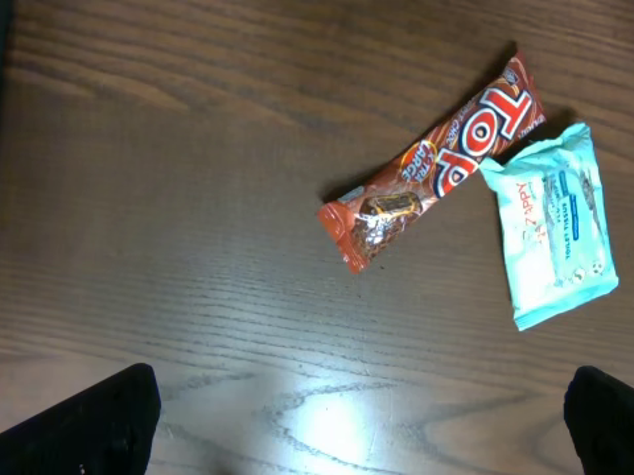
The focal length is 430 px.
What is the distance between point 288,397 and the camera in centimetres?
32.4

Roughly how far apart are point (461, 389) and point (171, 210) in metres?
0.253

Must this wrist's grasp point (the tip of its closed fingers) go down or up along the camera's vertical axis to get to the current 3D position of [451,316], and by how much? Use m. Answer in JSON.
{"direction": "down", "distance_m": 0.025}

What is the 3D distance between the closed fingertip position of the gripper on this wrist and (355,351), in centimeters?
23.1

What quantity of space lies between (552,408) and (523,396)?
0.092 ft

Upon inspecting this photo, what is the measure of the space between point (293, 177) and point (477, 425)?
0.787 feet

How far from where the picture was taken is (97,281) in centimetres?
31.2

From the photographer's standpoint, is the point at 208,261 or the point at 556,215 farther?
the point at 208,261

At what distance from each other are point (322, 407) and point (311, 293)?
89mm

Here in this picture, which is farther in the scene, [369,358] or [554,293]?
[369,358]

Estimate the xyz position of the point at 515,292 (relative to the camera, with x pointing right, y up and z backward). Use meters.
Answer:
(0.140, -0.039, -0.289)

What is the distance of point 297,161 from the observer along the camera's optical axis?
11.78 inches

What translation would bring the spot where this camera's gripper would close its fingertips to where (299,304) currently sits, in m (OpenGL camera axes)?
(-0.021, -0.014, -0.219)

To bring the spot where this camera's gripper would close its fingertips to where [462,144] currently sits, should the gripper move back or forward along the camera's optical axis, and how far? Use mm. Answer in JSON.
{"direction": "forward", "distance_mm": 178}

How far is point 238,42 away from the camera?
0.947ft

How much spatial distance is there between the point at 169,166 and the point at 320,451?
23.8cm

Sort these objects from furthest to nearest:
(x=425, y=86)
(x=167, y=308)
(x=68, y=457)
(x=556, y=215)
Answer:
(x=167, y=308)
(x=425, y=86)
(x=556, y=215)
(x=68, y=457)

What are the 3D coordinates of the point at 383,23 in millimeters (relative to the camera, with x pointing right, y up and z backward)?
(45, 145, -286)

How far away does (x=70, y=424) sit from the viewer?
0.073m

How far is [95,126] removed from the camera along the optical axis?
29.7 cm

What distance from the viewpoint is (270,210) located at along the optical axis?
0.304 metres

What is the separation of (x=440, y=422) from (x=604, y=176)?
227 mm

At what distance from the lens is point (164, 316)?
31.5 cm

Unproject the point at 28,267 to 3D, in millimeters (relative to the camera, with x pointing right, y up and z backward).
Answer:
(-195, -20, -310)

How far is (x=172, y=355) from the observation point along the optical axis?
0.319 meters

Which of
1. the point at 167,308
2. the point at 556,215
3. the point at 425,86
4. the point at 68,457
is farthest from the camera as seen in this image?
the point at 167,308

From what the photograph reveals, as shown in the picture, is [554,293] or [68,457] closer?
[68,457]
